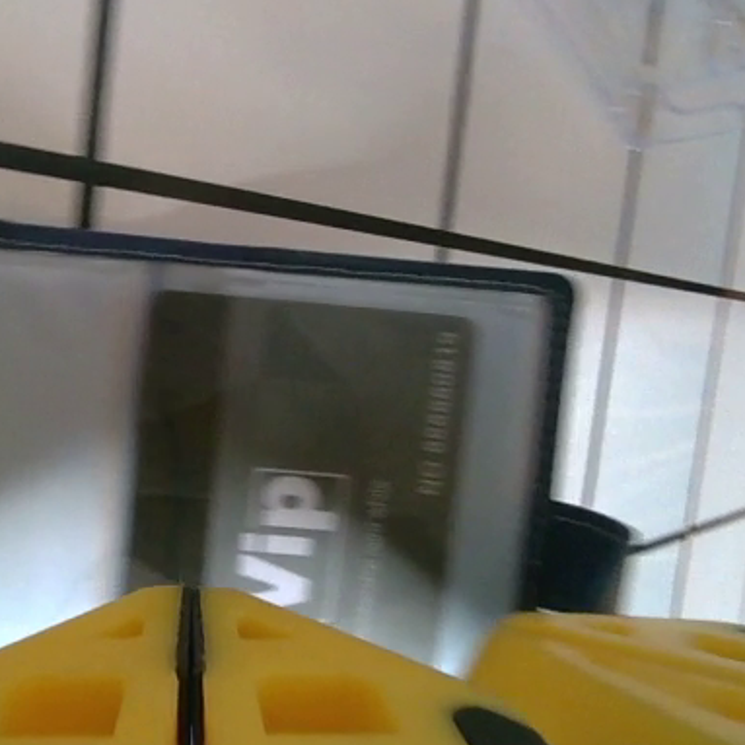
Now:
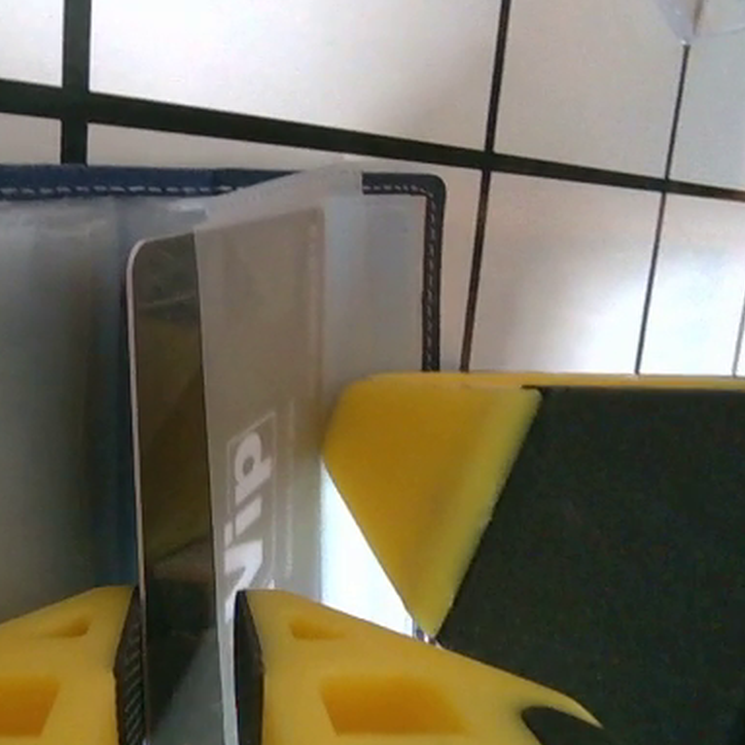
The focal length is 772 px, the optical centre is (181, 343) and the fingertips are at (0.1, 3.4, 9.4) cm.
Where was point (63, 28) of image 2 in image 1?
[83, 110]
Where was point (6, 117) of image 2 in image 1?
[18, 174]
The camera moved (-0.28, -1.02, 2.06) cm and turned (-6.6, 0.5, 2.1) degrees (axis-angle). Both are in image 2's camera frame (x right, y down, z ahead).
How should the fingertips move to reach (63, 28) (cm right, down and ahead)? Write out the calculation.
Match in image 1: (83, 110)
Lens distortion: too large to triangulate
Estimated depth ≈ 9.4 cm
Right of the camera = (x - centre x) · depth / focal length = (63 - 181) · 9.4 / 772 = -1.4 cm
Down from the camera = (y - centre y) · depth / focal length = (28 - 343) · 9.4 / 772 = -3.8 cm
Offset = (right, down, depth) - fingertips = (-1.4, -3.8, 9.4) - (0.1, 3.4, 9.4) = (-1.5, -7.2, 0.0) cm
If I closed now, would that point be between the fingertips? no
